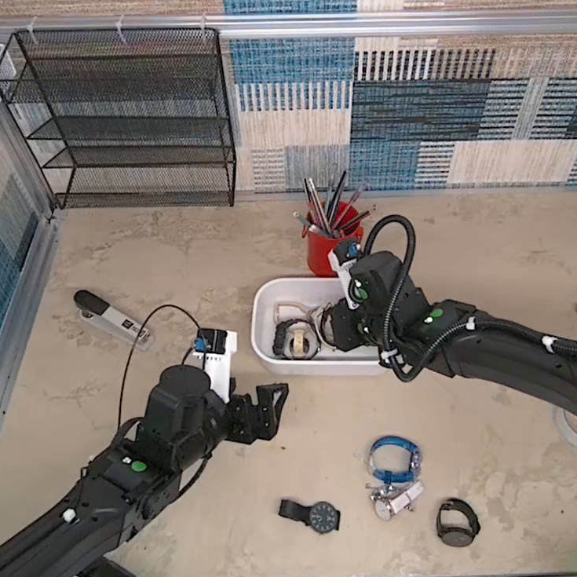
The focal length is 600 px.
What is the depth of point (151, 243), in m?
1.162
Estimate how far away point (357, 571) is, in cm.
79.4
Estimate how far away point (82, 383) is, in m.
0.969
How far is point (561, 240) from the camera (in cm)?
115.2
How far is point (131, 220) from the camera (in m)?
1.201
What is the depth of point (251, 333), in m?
0.952
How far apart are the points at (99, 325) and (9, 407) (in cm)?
18.6
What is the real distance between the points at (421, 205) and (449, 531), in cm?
65.8
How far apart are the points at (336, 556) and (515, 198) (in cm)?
77.7
